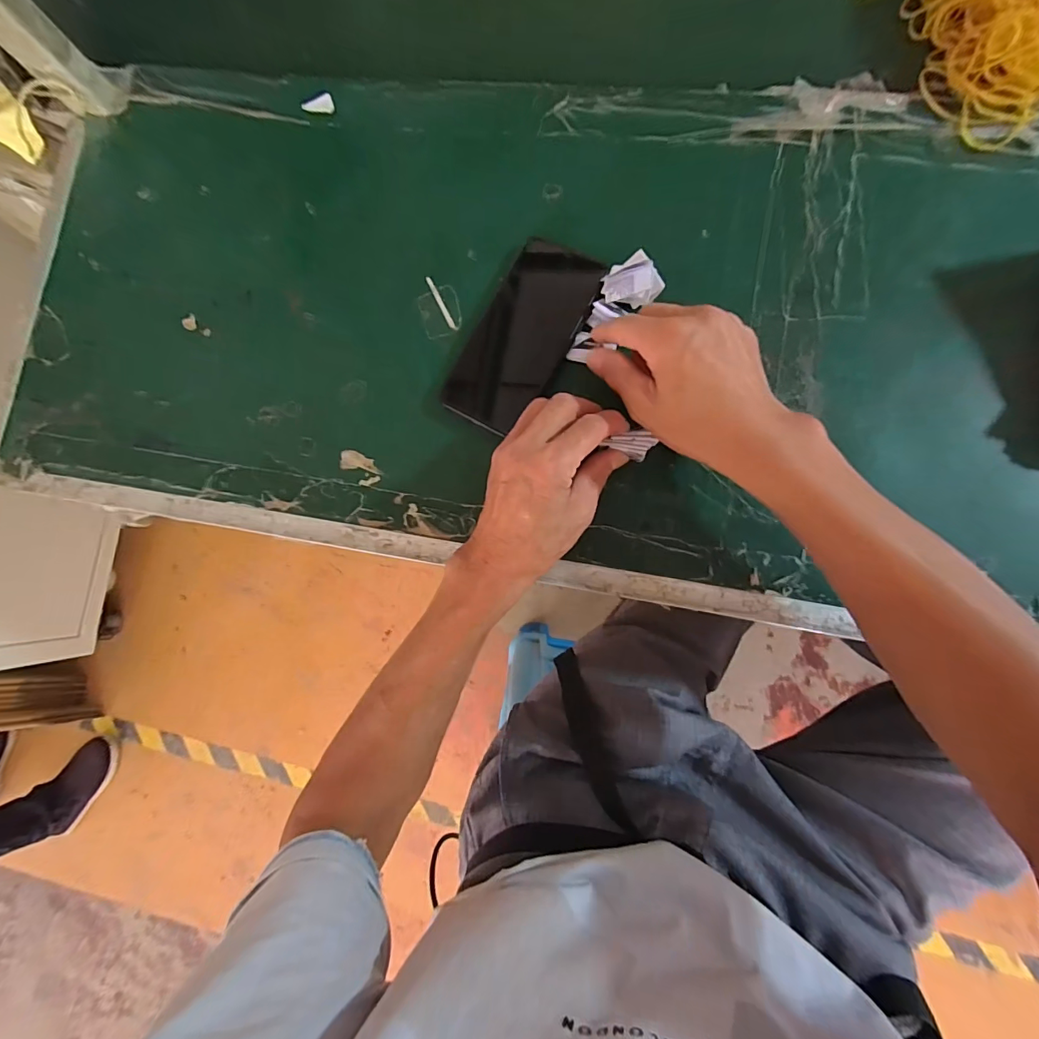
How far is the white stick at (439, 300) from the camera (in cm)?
38.7
